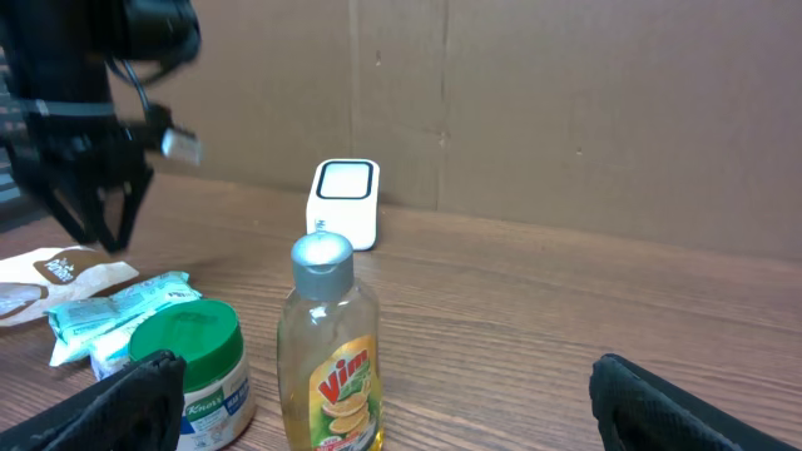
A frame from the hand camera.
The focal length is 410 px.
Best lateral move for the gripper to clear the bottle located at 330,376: right.
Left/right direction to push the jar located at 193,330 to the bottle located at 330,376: right.
